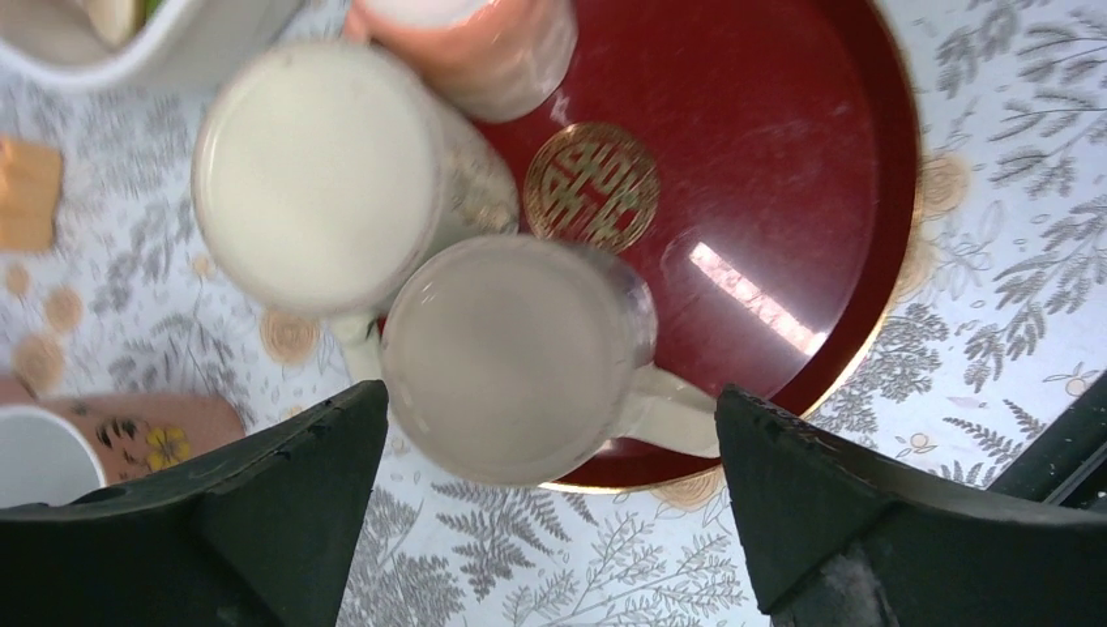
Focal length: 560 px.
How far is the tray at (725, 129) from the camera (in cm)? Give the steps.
Real size: about 18.4 cm
Edges: (525, 207), (913, 207)
Size in the image = 913 - 525 = 388 px
Distance from the camera = focal length * real size / size in the image = 560 * 18.4 / 388 = 26.6 cm
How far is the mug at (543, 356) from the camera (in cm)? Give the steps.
Real size: about 6.9 cm
Edges: (525, 237), (562, 475)
Size in the image = sqrt((562 - 525)^2 + (475 - 237)^2) = 241 px
Distance from the camera = focal length * real size / size in the image = 560 * 6.9 / 241 = 16.0 cm
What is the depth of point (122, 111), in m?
0.34
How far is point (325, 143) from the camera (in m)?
0.20
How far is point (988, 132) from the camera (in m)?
0.26
